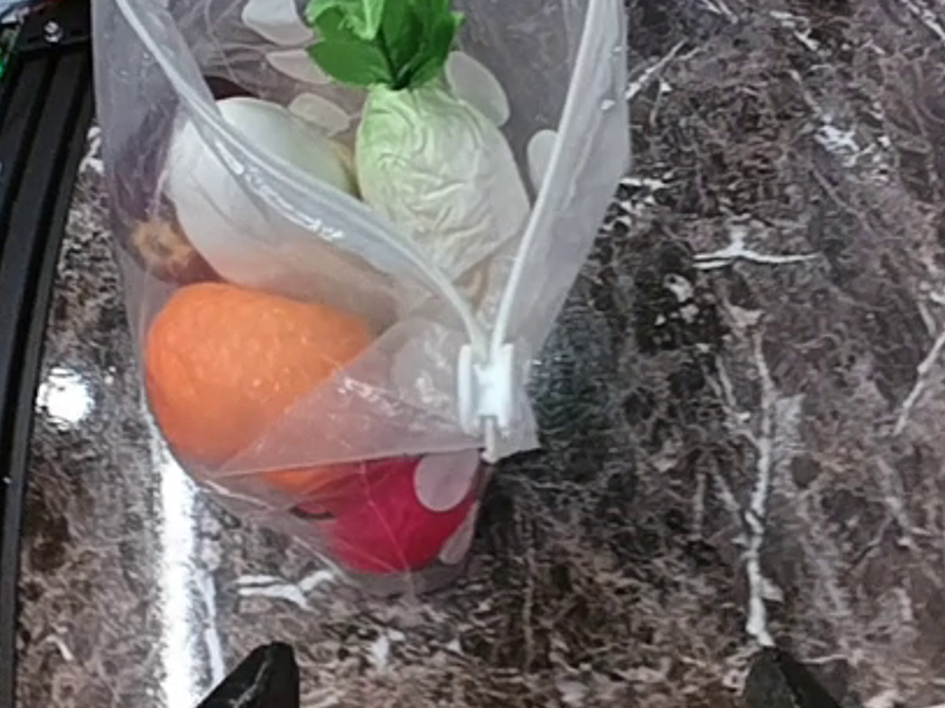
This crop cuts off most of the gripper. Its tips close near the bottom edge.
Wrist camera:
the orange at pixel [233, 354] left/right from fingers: 7 cm left
